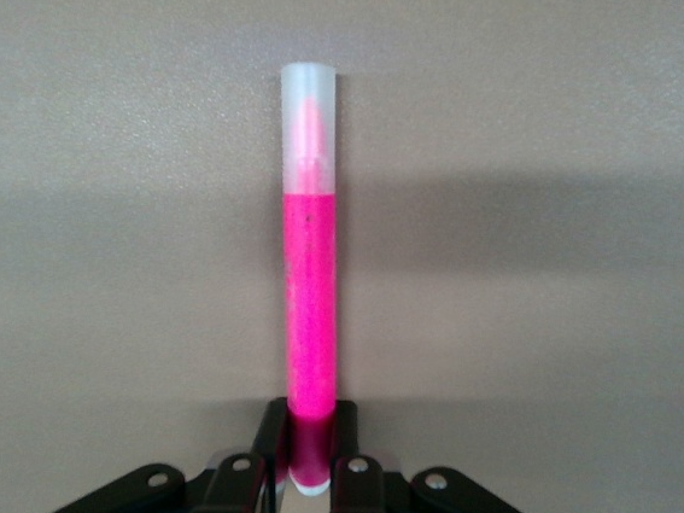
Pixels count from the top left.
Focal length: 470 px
Question: So how far is the point at (632, 448) from the pen at (310, 274)?
(A) 24.0 cm (B) 12.4 cm (C) 6.5 cm (D) 3.3 cm
Answer: B

Question: Which of the pen at (310, 274) and the point at (231, 452) is the camera farther from?
(A) the point at (231, 452) (B) the pen at (310, 274)
Answer: A

Question: Distance of the point at (208, 248) from the lens?
(A) 15.1 cm (B) 9.2 cm
Answer: A

Question: Say which is nearer to the lens: the point at (676, 10) or the point at (632, 448).
(A) the point at (632, 448) (B) the point at (676, 10)
Answer: B

Question: Depth estimate for the point at (194, 178), please.
(A) 27.3 cm (B) 14.7 cm (C) 50.5 cm (D) 93.6 cm
Answer: B

